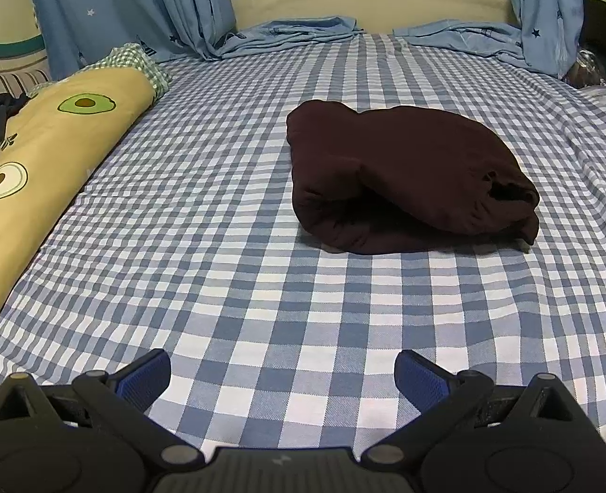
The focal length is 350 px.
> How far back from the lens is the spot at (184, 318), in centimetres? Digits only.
37.7
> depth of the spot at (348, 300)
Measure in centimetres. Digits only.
37.0
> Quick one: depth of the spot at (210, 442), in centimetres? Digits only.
27.1
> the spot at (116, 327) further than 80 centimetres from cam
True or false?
False
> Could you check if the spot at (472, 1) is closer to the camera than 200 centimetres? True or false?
True
